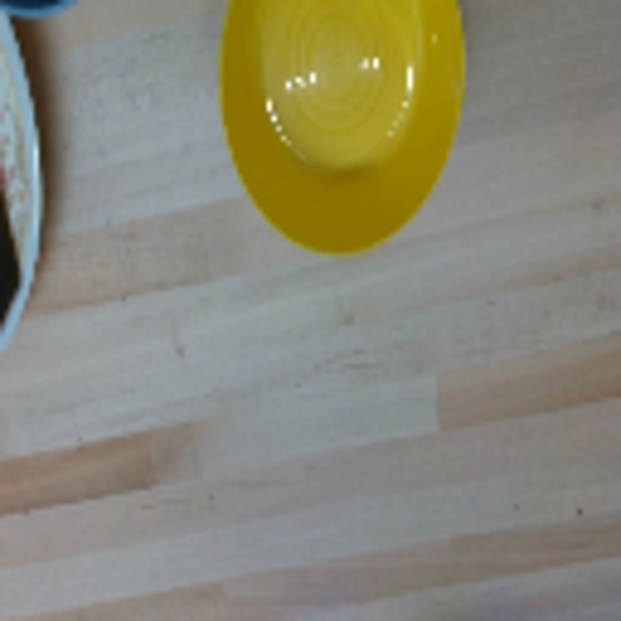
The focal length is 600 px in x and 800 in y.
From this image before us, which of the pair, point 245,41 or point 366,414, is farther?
point 366,414

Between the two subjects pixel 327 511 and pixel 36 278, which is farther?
pixel 327 511

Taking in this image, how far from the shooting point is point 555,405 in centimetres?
40.0

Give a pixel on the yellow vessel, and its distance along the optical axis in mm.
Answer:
[342,109], 328 mm

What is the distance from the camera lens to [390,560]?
0.449 meters

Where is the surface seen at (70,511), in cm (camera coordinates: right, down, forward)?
(-17.2, 10.9, 43.3)

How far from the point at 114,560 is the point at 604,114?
1.297ft

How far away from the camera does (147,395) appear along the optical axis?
0.397 m

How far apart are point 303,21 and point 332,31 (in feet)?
0.051

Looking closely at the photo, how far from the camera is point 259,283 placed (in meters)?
0.367

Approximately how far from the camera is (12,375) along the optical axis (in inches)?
15.42

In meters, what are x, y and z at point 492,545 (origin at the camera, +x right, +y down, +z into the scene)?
(0.133, 0.131, 0.444)

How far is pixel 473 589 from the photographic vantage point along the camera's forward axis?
45.9cm

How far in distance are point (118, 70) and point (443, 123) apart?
0.172 m

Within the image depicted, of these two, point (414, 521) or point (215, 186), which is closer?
point (215, 186)

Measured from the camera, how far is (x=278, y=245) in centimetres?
35.8

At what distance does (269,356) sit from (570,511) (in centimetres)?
23.3

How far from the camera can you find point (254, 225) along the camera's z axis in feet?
1.160
